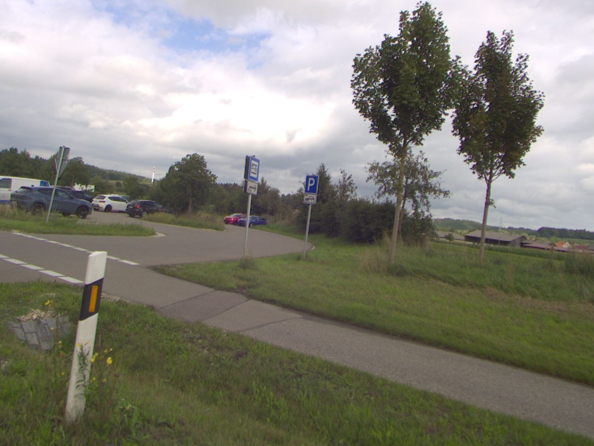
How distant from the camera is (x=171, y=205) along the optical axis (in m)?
39.1

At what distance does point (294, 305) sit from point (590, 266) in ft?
31.2

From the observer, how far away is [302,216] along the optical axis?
40325mm

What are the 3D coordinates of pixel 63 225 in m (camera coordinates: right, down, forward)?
(-9.26, 0.12, 17.17)

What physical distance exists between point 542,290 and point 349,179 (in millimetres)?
23365

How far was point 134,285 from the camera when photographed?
836 cm

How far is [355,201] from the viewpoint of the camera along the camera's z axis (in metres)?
28.5

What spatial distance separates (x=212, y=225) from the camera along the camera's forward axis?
32.9 m

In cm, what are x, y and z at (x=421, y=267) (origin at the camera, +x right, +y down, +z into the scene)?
(327, 113, 1221)

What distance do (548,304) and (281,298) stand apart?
6008 millimetres

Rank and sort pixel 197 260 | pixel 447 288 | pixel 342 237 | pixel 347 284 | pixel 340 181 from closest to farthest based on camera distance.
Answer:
pixel 347 284 < pixel 447 288 < pixel 197 260 < pixel 342 237 < pixel 340 181

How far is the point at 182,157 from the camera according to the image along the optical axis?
3990 centimetres

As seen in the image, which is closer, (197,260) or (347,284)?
(347,284)

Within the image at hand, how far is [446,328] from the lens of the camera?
801 centimetres

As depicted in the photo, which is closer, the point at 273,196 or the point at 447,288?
the point at 447,288

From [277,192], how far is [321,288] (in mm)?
47760

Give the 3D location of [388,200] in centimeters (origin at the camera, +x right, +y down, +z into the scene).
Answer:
(495, -117, 2501)

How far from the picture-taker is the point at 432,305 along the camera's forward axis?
9316mm

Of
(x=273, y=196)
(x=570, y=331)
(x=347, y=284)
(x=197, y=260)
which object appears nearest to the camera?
(x=570, y=331)

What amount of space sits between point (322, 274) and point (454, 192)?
1314cm

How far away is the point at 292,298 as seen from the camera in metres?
9.03

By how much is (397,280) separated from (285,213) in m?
40.9

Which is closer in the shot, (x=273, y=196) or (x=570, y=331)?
(x=570, y=331)
